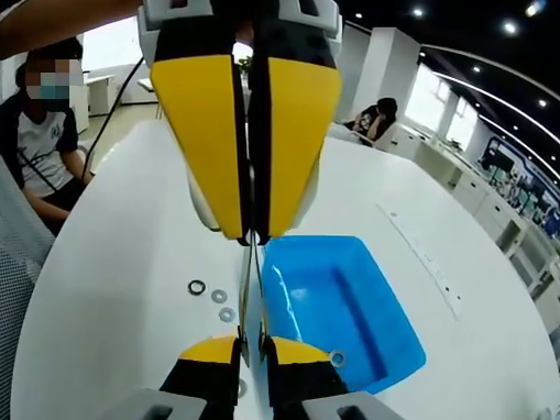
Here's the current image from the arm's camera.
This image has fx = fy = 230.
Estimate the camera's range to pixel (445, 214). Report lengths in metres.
Close to 0.582 metres.
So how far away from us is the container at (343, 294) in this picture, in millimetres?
Approximately 254 millimetres.
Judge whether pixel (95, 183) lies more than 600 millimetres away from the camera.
Nope.
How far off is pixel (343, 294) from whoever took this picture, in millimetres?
Roughly 254 millimetres from the viewpoint.
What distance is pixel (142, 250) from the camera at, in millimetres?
Approximately 234 millimetres.
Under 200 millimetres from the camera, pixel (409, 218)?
Nope.
